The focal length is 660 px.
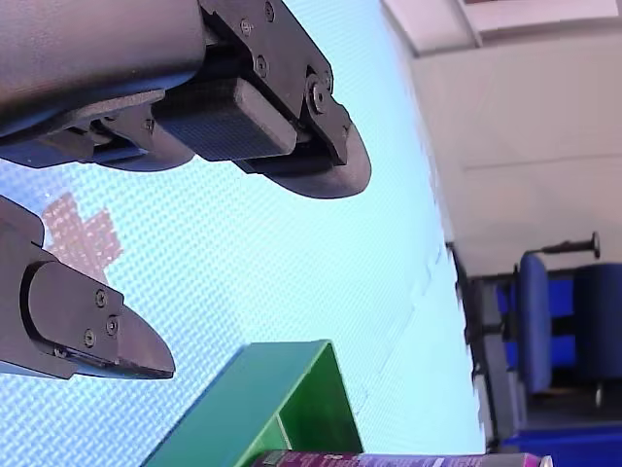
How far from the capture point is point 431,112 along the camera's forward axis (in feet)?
7.691

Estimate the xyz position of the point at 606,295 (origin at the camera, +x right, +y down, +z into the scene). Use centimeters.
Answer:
(120.2, 9.8, 195.8)

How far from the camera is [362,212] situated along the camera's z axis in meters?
0.445

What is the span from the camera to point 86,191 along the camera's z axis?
0.231 m

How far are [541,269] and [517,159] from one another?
48.0cm

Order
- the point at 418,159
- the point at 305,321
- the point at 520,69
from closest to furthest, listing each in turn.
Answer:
the point at 305,321 → the point at 418,159 → the point at 520,69

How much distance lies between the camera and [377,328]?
44.7 centimetres

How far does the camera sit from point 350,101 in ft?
1.478

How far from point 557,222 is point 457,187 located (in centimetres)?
42.3

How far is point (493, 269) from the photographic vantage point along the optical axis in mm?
2397

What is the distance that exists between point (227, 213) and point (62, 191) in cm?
10.3

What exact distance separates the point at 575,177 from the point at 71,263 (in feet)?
7.449

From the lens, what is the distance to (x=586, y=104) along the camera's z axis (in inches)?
79.19

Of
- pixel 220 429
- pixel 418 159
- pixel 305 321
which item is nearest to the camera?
pixel 220 429

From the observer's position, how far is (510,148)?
7.253ft

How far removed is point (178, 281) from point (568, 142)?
7.209 feet

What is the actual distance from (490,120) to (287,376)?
2.204 meters

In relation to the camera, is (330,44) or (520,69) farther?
(520,69)

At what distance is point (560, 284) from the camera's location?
7.122 ft

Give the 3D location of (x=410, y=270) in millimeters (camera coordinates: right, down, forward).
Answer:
(120, 3, 516)

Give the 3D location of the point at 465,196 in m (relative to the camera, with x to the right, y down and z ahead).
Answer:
(0.772, -0.268, 2.366)

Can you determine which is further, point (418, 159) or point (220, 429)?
point (418, 159)
